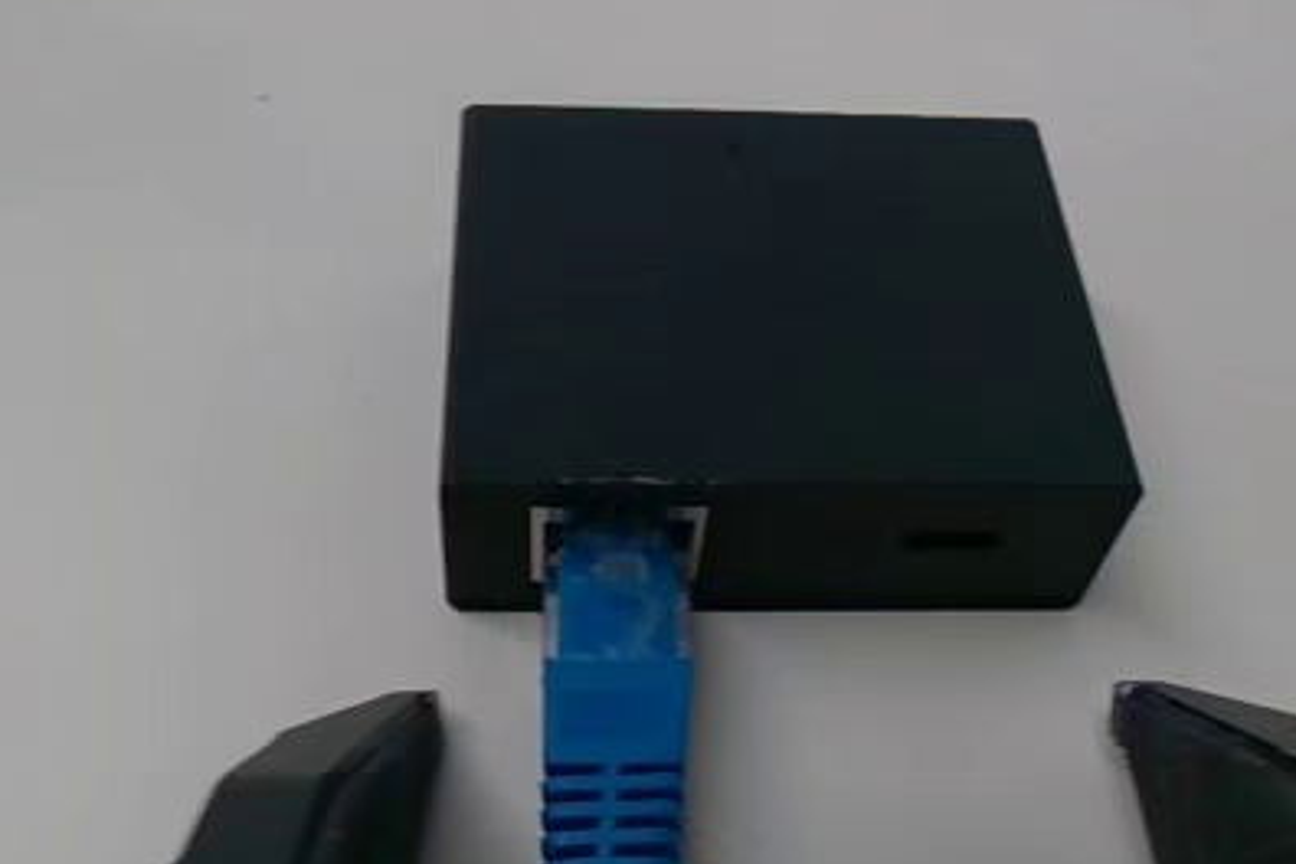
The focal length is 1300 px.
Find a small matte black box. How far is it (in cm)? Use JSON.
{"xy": [810, 328], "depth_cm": 11.0}
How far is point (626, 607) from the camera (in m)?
0.102
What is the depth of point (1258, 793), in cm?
7.8
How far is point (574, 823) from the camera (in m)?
0.095
